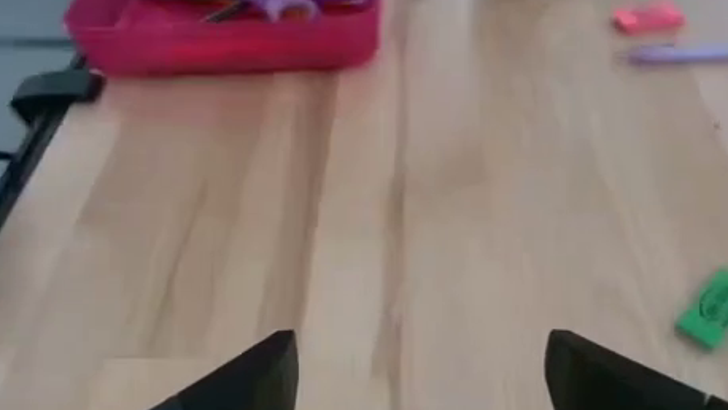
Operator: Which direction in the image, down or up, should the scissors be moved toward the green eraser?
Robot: Down
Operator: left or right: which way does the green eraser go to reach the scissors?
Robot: Left
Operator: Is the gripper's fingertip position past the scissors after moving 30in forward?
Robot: Yes
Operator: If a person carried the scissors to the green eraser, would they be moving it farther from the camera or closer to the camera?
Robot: Closer
